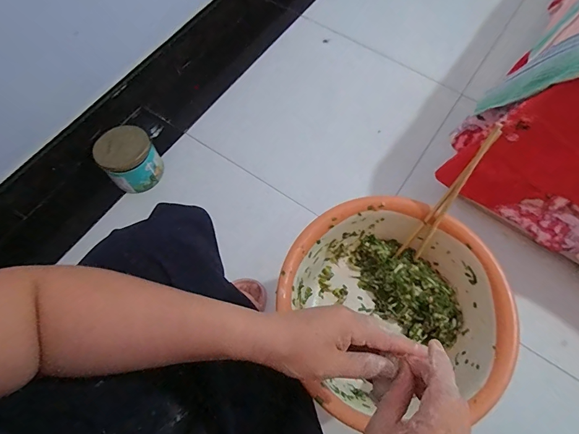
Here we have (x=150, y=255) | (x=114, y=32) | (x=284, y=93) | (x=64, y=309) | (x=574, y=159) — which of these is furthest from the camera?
(x=284, y=93)

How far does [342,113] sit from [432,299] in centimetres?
70.5

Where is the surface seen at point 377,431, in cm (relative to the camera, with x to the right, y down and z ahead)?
(6.6, 16.1, 27.2)

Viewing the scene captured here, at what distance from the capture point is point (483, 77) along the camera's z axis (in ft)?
3.702

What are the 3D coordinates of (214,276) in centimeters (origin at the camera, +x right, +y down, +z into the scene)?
(-9.3, 7.4, 44.8)

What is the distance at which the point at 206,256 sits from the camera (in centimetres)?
44.2

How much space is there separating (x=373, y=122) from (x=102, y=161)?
733 mm

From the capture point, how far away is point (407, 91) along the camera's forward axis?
3.621ft

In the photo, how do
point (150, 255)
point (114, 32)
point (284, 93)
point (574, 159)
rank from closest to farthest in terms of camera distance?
point (150, 255) < point (574, 159) < point (114, 32) < point (284, 93)

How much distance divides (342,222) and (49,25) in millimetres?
643

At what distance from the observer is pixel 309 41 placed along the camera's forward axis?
44.81 inches

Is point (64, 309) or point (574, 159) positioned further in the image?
point (574, 159)

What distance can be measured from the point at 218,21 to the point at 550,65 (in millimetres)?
910

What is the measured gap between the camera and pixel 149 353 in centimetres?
30.6

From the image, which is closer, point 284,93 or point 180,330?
point 180,330

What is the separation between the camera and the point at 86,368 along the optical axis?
0.308 m

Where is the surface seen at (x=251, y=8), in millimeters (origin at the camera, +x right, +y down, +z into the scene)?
(-127, -698, 1211)

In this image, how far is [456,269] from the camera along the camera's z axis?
520 millimetres

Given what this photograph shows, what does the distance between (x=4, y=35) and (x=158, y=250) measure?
504mm

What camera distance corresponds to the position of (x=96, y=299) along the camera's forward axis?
1.002 ft

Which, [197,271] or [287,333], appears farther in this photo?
[197,271]

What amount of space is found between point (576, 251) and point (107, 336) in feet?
3.182

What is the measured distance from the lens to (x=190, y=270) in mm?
432
